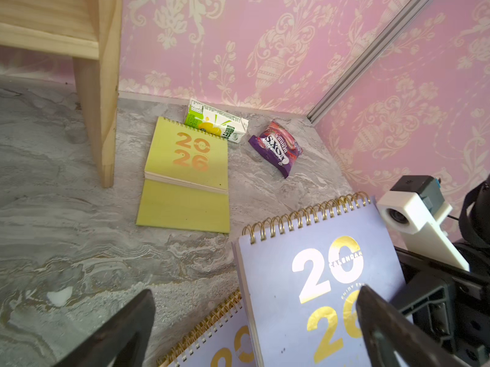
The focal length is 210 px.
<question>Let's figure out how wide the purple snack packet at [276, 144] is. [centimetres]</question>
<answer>~11.1 cm</answer>
